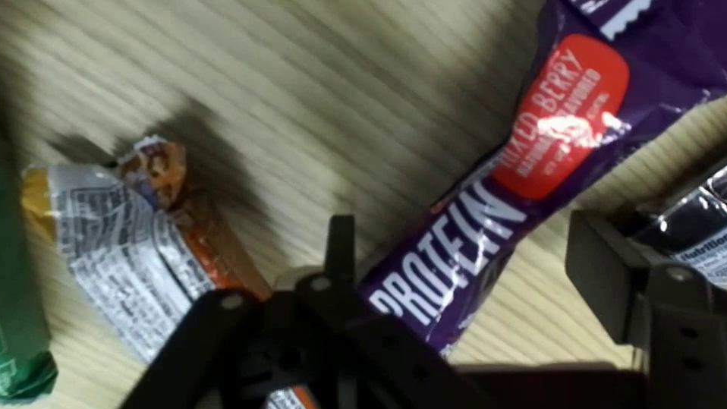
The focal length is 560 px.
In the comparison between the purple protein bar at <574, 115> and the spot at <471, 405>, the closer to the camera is the spot at <471, 405>.
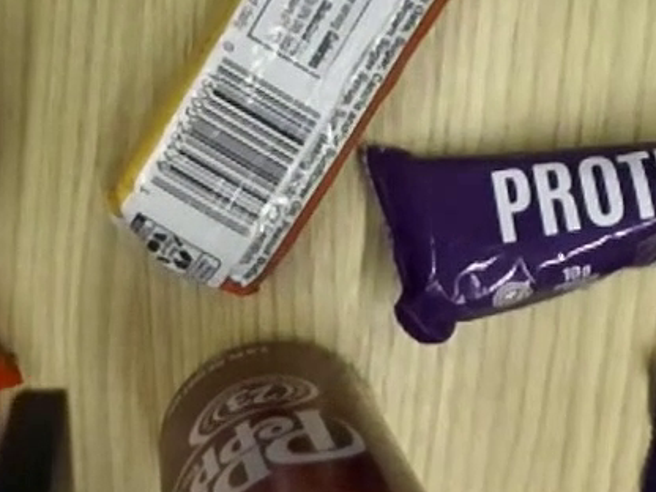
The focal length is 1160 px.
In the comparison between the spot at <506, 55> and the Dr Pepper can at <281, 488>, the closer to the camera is the Dr Pepper can at <281, 488>.
